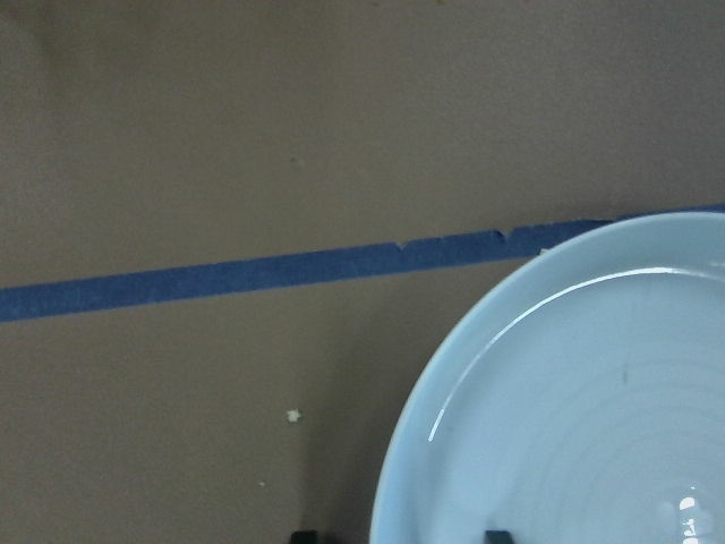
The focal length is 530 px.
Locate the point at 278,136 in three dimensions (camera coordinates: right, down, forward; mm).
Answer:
(-26, -42, 161)

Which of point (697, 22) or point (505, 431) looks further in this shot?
point (697, 22)

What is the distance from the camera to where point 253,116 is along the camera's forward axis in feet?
0.53

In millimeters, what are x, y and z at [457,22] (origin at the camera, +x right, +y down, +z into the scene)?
(30, -81, 169)

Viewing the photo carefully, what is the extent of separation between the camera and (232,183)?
0.521 ft

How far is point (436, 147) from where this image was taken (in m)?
0.16

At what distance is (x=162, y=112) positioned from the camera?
6.30 inches

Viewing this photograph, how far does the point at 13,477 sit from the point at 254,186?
10.6 cm

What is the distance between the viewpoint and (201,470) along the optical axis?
14.9 centimetres

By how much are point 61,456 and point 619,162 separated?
0.19 m

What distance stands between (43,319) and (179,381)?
0.04m

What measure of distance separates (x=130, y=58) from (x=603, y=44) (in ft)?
0.49

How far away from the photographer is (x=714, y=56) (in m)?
0.17

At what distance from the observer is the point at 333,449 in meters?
0.15

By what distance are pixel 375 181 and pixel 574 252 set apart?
2.41 inches

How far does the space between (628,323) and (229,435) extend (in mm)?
121

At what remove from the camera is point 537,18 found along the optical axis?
171 mm

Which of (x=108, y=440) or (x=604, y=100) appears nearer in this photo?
(x=108, y=440)

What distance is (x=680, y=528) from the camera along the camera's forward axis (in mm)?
151

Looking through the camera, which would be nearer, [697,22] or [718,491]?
[718,491]

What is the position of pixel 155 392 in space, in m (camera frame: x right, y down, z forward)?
(-0.059, 0.034, 0.151)
